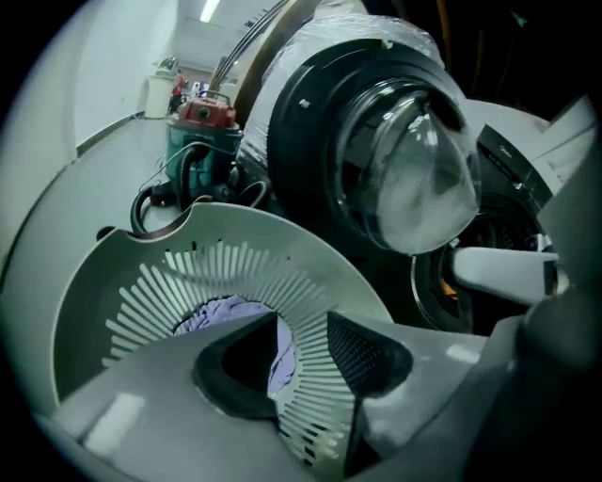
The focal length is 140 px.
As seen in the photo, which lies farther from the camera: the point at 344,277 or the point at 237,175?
point at 237,175
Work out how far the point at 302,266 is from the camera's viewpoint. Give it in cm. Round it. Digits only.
25
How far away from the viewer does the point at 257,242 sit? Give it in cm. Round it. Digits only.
23
